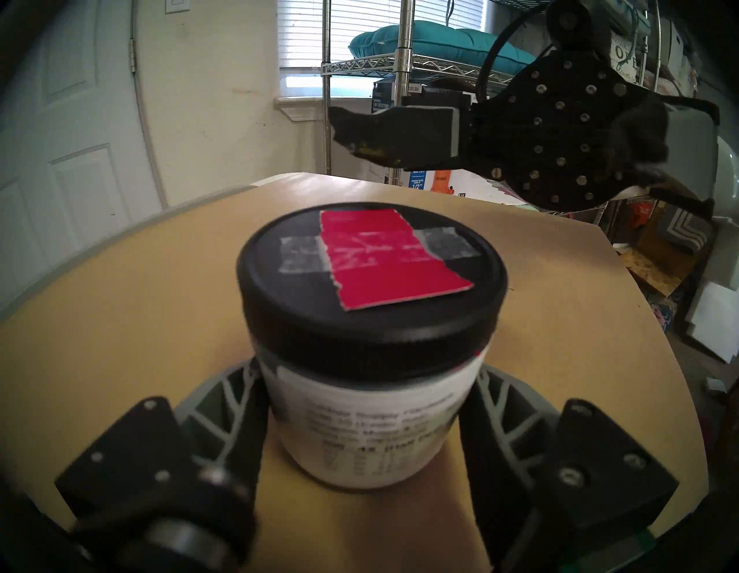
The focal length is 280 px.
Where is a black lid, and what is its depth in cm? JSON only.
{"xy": [401, 341], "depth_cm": 5.5}
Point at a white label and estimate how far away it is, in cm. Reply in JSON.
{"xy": [355, 438], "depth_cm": 7.1}
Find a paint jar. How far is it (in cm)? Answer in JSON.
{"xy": [368, 386], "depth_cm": 6.2}
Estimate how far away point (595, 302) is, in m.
0.199
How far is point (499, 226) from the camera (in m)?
0.307
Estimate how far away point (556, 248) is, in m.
0.272
